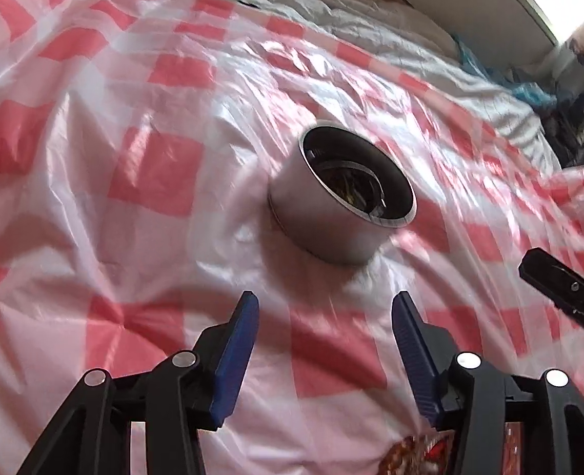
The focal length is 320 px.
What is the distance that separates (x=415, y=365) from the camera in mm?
85

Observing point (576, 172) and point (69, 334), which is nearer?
point (69, 334)

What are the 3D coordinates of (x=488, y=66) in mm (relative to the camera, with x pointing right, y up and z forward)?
(793, 696, 973)

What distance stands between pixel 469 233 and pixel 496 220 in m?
0.09

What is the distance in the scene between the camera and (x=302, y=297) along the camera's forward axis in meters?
0.18

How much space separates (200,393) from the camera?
0.07 metres

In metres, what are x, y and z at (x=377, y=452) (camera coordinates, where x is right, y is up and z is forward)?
(0.045, -0.123, 0.145)

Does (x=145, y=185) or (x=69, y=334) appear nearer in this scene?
(x=69, y=334)

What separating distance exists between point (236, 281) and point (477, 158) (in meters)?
0.51

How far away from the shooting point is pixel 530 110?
2.564 ft

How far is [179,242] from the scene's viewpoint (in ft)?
0.55

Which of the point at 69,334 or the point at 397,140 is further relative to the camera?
the point at 397,140

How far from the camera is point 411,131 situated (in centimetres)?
38.9

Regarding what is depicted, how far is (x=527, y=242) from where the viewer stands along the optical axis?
0.36 metres

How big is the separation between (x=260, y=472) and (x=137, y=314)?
9.7 cm

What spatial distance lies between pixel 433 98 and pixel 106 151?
0.50 meters

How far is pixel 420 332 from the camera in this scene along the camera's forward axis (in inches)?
3.50
